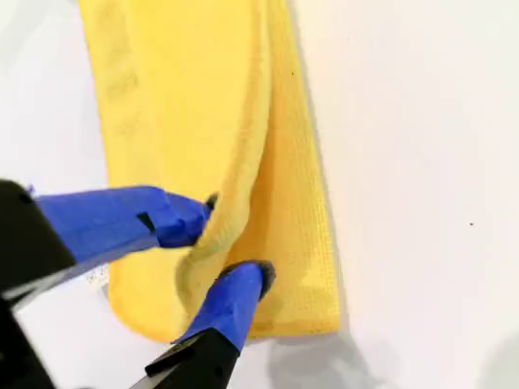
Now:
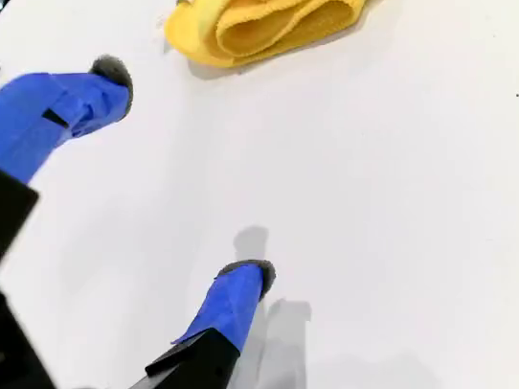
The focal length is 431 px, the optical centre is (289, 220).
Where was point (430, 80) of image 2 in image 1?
[371, 199]
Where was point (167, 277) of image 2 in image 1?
out of view
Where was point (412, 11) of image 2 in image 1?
[330, 134]
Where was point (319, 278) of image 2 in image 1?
out of view
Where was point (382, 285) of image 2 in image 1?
[399, 386]
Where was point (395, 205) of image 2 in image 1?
[384, 315]
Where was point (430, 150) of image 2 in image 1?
[394, 263]
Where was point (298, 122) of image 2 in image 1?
hidden
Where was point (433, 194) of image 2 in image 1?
[411, 302]
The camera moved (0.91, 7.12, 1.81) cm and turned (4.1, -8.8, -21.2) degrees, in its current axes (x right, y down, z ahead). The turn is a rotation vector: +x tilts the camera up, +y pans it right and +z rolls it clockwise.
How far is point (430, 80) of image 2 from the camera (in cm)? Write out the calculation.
Match in image 1: (371, 199)
Lens distortion: small
Without the rotation = (371, 199) rotated by (-4.1, 8.8, 21.2) degrees = (437, 274)
Disparity in y = 274 - 80 = 194 px
Pixels from centre = 274 - 220 = 54 px
Depth = (focal length * move down - pixels from centre * move ahead) / disparity = (431 * 7.12 - 54 * 1.81) / 194 = (3068.72 - 97.74) / 194 = 2970.98 / 194 = 15.3 cm
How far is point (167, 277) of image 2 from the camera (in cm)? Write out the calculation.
Match in image 1: out of view, so can't triangulate
Depth by eye: about 21.2 cm
